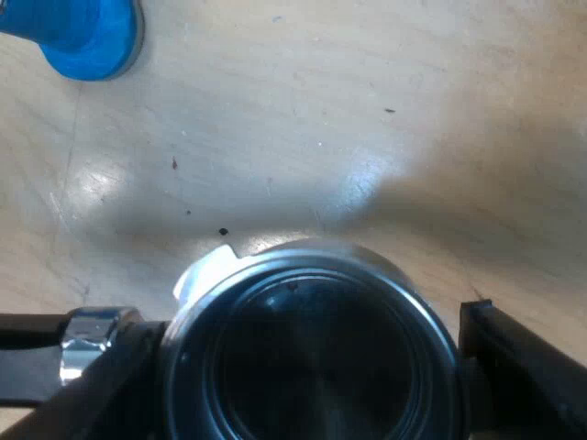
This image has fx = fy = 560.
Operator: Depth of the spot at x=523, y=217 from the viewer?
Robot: Looks like 232 mm.
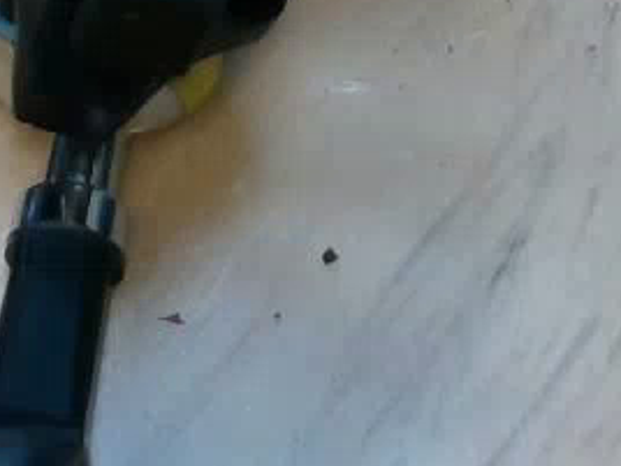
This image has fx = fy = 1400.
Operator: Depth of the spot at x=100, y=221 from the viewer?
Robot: Looks like 313 mm.
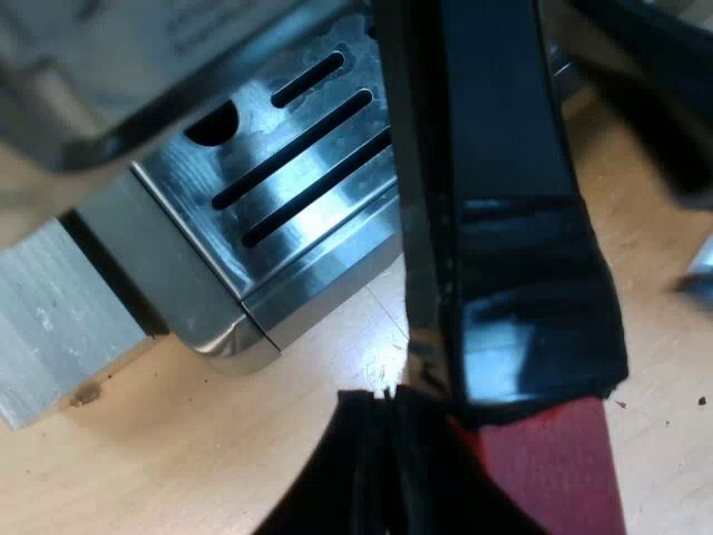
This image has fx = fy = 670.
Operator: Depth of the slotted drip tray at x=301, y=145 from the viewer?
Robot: Looks like 228 mm.
